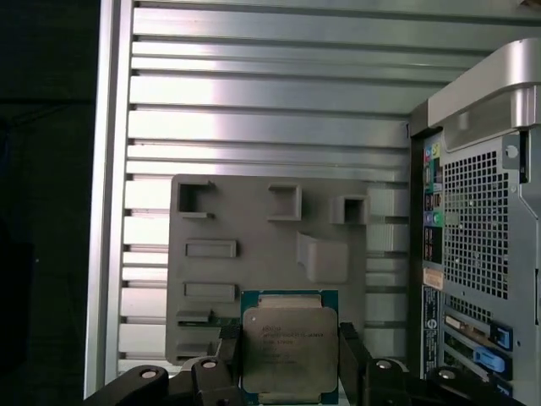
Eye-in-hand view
Query: From the camera's viewpoint, is the spot at (479, 260) closer in than the spot at (386, 156)?
Result: yes
Query: At what distance from the camera does the computer case at (478, 255) appear?
Result: 27.3 cm
Query: Looking at this photo, what's the depth of the cpu at (289, 351)?
Result: 14.9 cm
Query: How far off is the grey tray at (253, 220) from whoever took this picture?
Result: 37.2 cm
Query: Is it the case that the spot at (434, 57) is closer to the camera than the spot at (22, 131)?
Result: yes
Query: Which one is less deep in the scene, the spot at (275, 142) or the spot at (169, 389)?
Result: the spot at (169, 389)
Query: I need the actual distance from the grey tray at (253, 220) to the cpu at (289, 351), not the on-screen one.
Result: 23.0 cm
